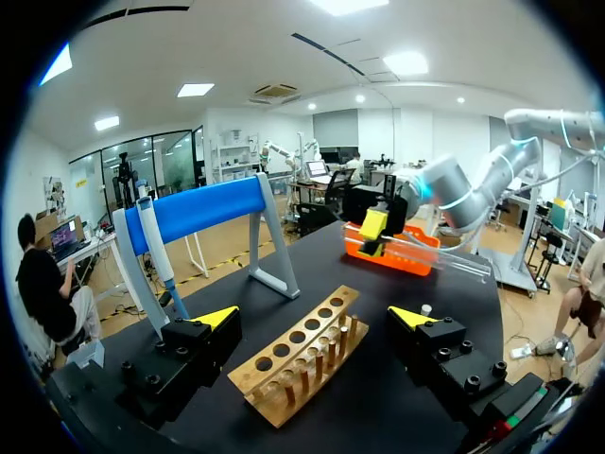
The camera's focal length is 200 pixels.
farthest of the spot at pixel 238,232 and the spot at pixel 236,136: The spot at pixel 236,136.
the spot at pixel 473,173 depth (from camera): 3.50 metres.
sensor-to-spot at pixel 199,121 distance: 3.98 metres.
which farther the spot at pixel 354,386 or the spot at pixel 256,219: The spot at pixel 256,219.
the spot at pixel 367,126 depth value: 4.86 metres.
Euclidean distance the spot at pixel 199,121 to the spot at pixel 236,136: 1.31 metres.
